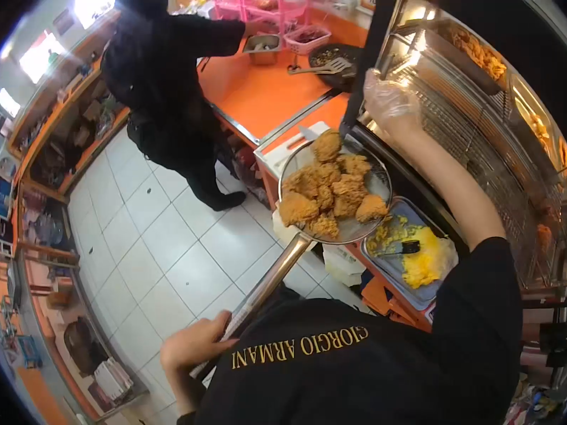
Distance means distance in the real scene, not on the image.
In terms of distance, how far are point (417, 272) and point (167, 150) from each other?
3.349 ft

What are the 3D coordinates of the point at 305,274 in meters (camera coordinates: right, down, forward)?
(0.142, 0.405, 1.371)

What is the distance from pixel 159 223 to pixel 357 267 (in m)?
1.465

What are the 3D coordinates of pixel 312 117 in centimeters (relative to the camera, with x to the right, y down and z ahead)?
(10.0, -33.9, 71.5)

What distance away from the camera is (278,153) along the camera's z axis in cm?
65.3

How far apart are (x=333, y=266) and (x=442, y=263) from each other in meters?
0.663

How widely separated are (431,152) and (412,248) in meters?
0.337

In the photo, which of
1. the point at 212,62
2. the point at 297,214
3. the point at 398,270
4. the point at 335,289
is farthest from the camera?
the point at 335,289

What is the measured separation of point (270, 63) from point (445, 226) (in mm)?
895

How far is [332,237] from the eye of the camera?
504mm

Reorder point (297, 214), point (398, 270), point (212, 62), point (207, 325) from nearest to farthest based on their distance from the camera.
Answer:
point (207, 325)
point (297, 214)
point (398, 270)
point (212, 62)

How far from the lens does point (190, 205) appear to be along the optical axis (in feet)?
5.088

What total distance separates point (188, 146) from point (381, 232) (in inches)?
31.96

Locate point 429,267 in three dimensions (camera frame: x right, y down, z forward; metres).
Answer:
(0.417, 0.160, 0.508)

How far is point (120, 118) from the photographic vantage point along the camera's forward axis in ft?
5.912

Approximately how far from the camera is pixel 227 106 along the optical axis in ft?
2.582

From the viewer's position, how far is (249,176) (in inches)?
56.90

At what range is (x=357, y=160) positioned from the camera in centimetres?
55.4

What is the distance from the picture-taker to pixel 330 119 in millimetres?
723

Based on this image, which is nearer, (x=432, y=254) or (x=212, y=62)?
(x=432, y=254)

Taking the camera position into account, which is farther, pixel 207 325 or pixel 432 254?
pixel 432 254

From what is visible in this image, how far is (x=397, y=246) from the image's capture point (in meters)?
0.569

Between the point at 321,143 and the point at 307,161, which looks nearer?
the point at 321,143
